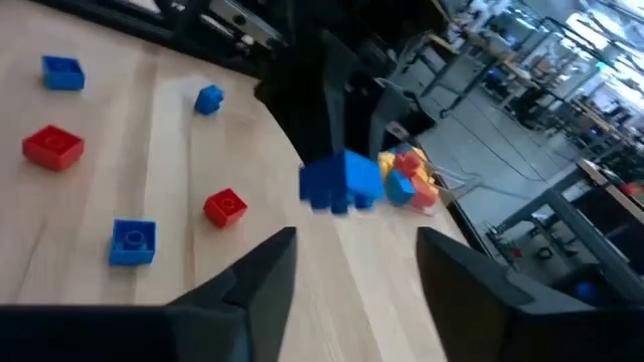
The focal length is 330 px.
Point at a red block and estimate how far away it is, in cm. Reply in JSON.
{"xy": [52, 147], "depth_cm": 29.0}
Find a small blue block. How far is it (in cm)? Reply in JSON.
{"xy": [211, 95], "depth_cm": 45.1}
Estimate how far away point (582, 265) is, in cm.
224.3
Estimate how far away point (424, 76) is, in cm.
382.4
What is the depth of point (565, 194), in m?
2.720
